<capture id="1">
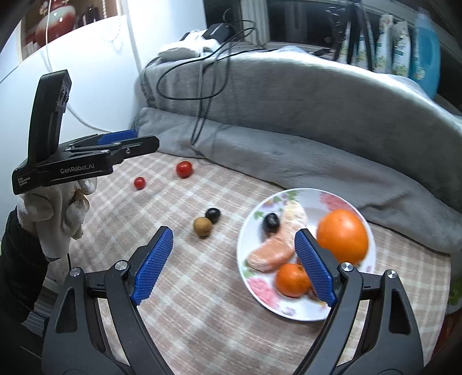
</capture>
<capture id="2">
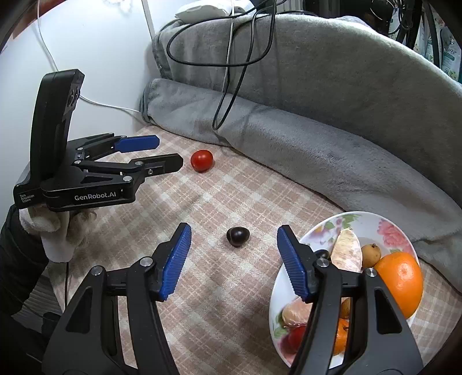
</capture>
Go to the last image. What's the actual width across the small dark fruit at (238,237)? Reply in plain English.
The width across the small dark fruit at (238,237) works out to 2.4 centimetres.
